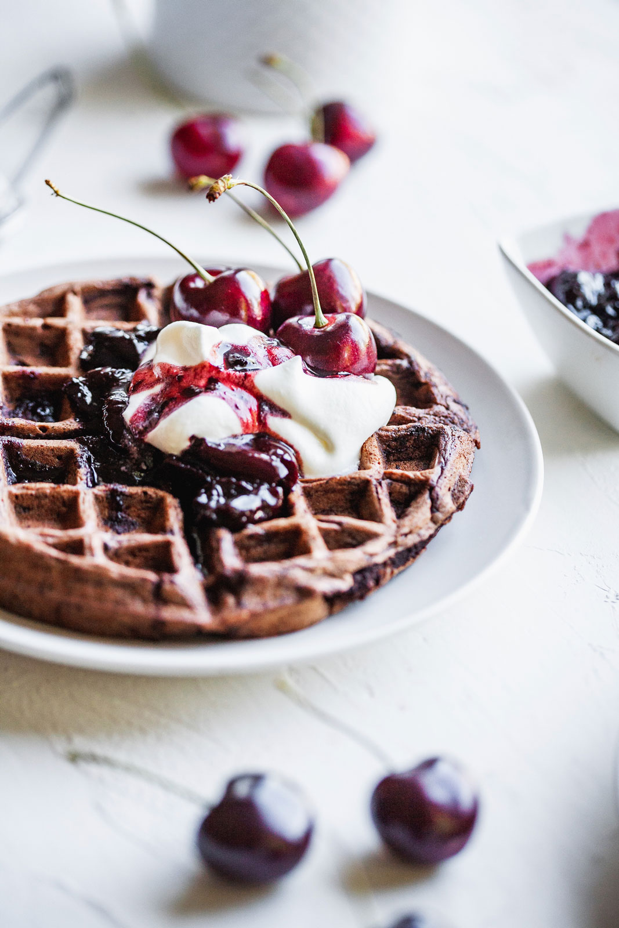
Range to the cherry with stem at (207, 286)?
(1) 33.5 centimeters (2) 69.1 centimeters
1
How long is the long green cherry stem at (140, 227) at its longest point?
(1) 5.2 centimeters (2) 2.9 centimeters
1
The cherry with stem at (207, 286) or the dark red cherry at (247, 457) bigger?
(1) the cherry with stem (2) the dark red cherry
1
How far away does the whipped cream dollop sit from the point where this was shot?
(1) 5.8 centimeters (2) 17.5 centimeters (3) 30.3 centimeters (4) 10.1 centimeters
3
